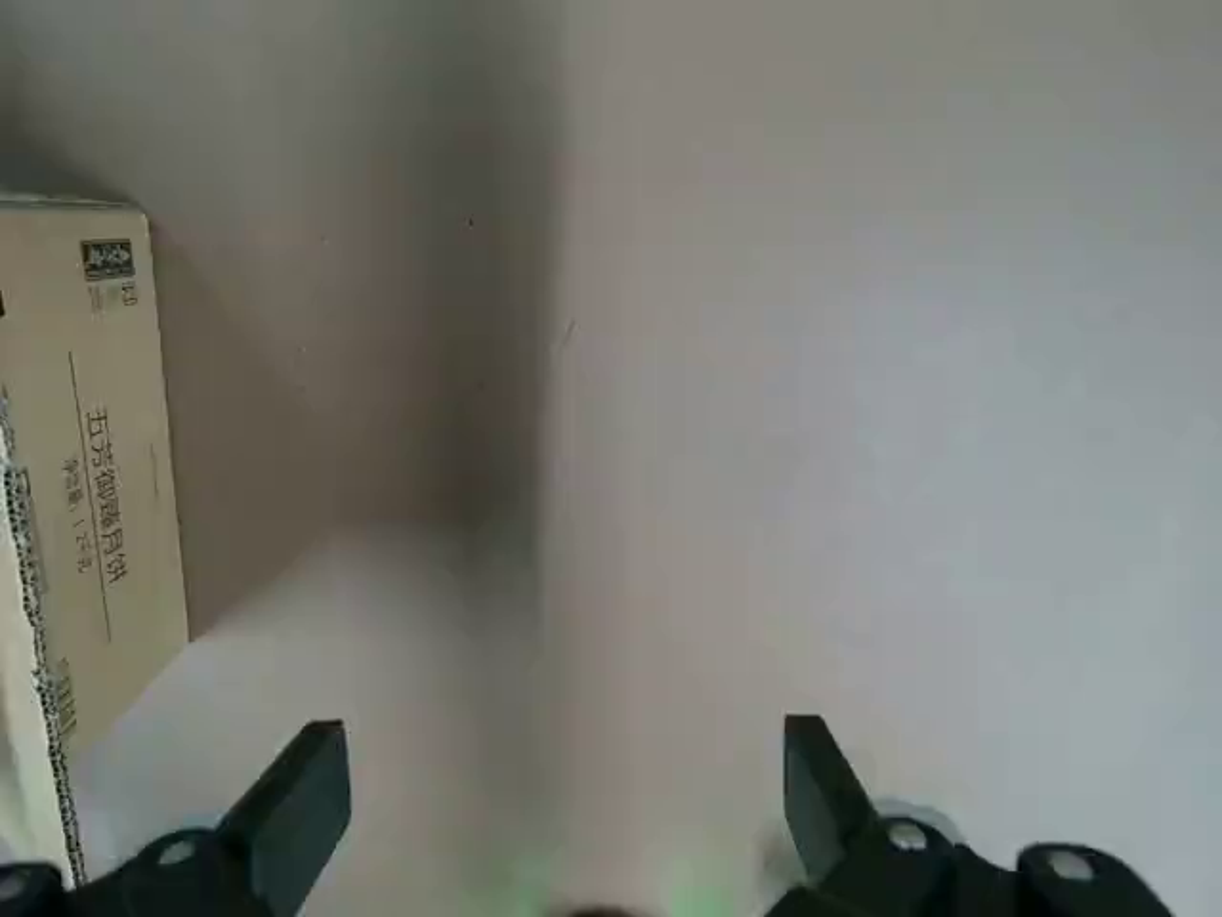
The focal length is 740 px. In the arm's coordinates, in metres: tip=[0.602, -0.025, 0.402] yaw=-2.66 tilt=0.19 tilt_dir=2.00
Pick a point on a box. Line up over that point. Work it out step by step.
Box: pixel (90, 564)
Going straight down, the gripper lands at: (608, 370)
Gap right in the picture ≈ -0.325 m
Gap up in the picture ≈ -0.102 m
Picture right, in the arm's axes = (cos(yaw), sin(yaw)) = (cos(-2.66), sin(-2.66)) = (-0.886, -0.463)
Picture up, in the arm's axes = (-sin(yaw), cos(yaw)) = (0.463, -0.886)
Move = gap right × picture right + gap up × picture up = -0.325 × (-0.886, -0.463) + (-0.102) × (0.463, -0.886) = (0.241, 0.241) m
Goal = tip + move = (0.602, -0.025) + (0.241, 0.241) = (0.843, 0.216) m
Length of the move = √(0.241² + 0.241²) = 0.341 m
Lined up to begin with (within 0.02 m)? 0.341 ≥ 0.02, so no
